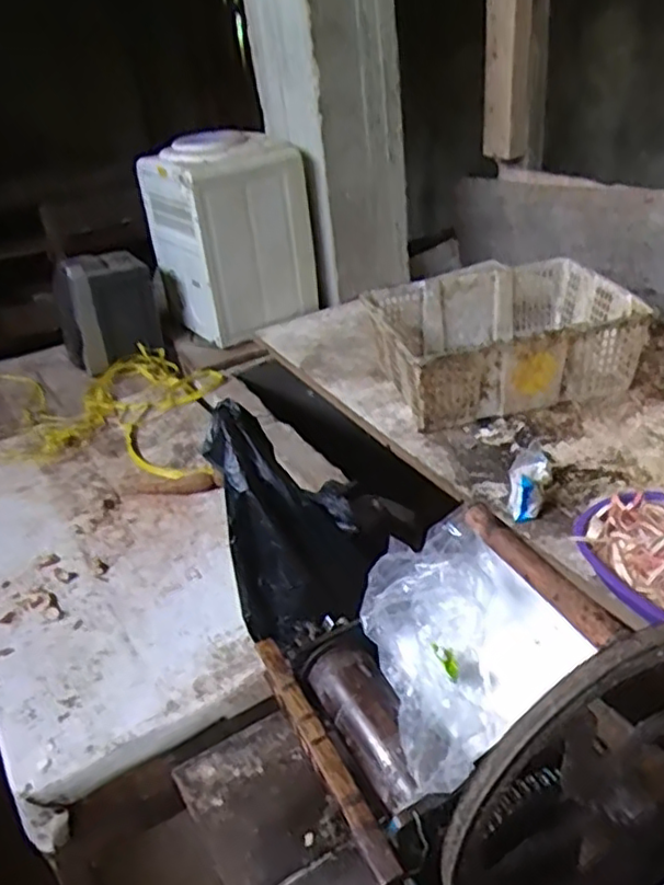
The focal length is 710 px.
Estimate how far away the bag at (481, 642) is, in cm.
55.1
